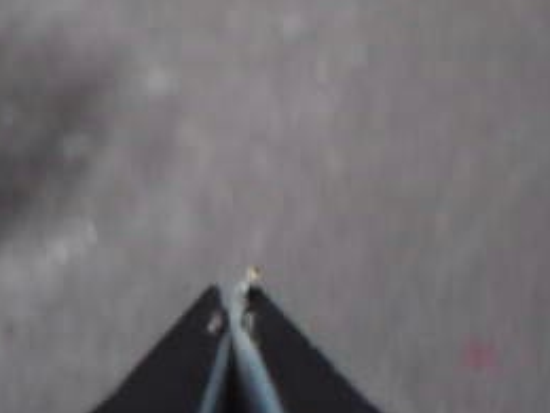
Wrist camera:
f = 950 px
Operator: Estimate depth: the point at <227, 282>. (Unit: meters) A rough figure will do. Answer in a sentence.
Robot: Measured from the camera, the point at <227, 282> is 0.35 meters away.
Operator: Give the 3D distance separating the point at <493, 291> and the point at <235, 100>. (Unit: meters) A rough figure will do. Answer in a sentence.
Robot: Measured in 3D, the distance from the point at <493, 291> to the point at <235, 100> is 0.18 meters.
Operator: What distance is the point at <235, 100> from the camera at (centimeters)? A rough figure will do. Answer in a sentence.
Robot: The estimated depth of the point at <235, 100> from the camera is 46 centimeters.
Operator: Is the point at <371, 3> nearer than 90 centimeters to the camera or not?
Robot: yep
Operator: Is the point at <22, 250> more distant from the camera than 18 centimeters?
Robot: yep
